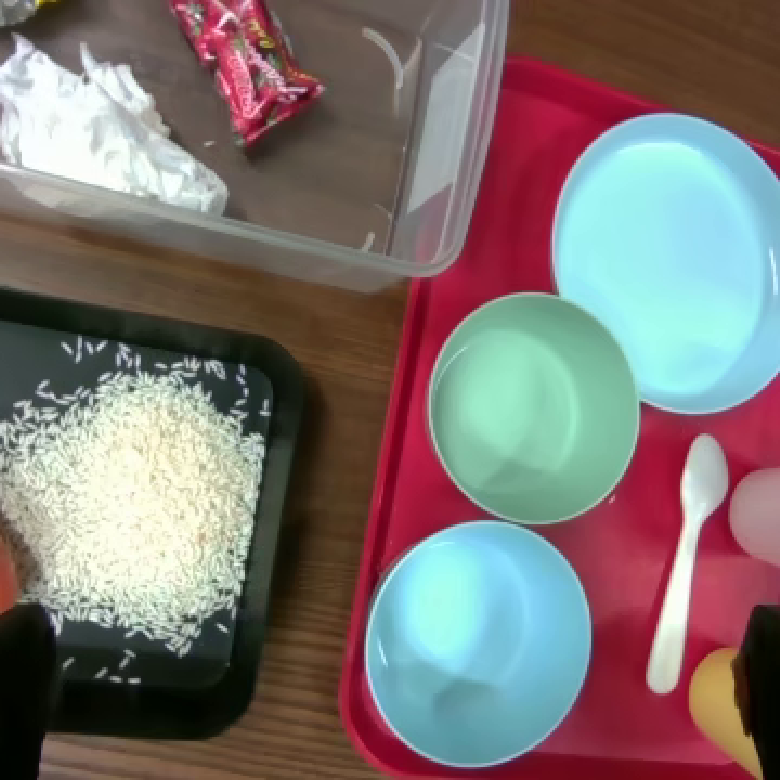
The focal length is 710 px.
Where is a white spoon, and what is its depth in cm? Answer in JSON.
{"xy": [703, 475], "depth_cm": 43.5}
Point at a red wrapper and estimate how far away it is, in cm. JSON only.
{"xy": [269, 74], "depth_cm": 35.0}
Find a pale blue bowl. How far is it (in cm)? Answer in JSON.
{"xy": [477, 638], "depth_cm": 38.8}
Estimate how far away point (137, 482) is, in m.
0.346
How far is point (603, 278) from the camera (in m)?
0.429
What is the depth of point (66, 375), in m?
0.342
